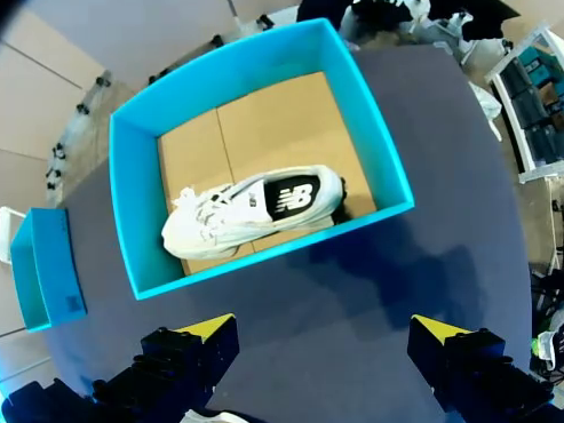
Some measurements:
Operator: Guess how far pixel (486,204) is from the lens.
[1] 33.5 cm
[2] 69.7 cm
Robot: 1
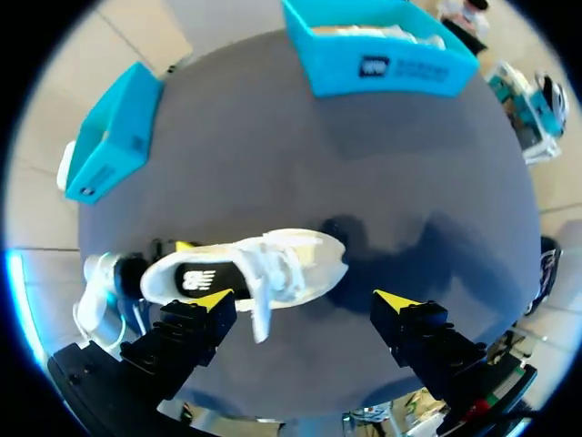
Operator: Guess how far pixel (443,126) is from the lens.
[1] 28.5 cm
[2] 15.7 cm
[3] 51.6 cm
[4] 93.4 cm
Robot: 1
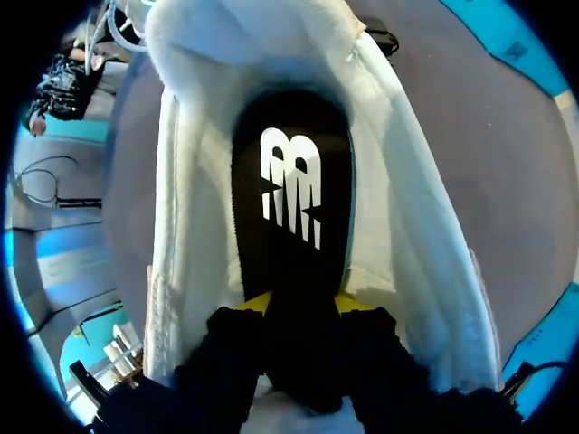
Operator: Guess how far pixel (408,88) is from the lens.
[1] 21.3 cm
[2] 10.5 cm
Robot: 2
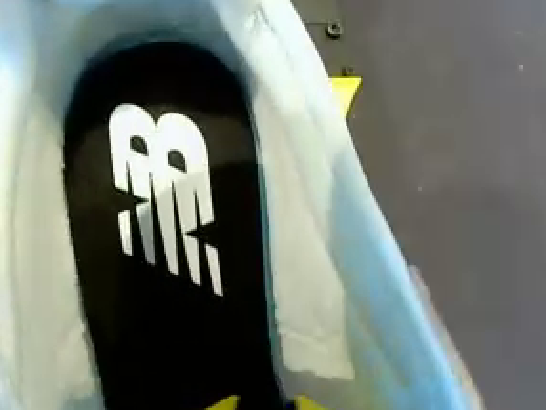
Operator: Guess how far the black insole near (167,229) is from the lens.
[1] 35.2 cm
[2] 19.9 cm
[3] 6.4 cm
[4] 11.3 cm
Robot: 4
